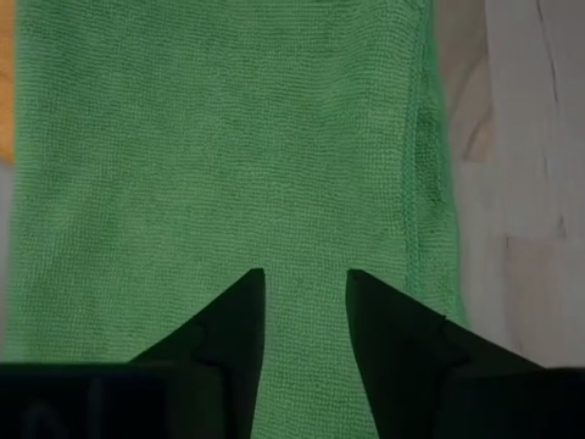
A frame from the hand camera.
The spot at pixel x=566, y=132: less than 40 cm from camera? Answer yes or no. yes
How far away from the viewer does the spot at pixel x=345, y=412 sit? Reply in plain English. Roughly 16.2 cm from the viewpoint.
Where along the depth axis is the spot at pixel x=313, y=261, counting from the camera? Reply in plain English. Approximately 17.5 cm.
